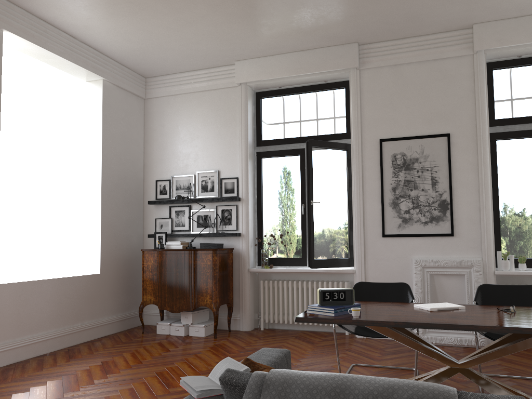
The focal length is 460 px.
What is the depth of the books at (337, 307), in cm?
354.9
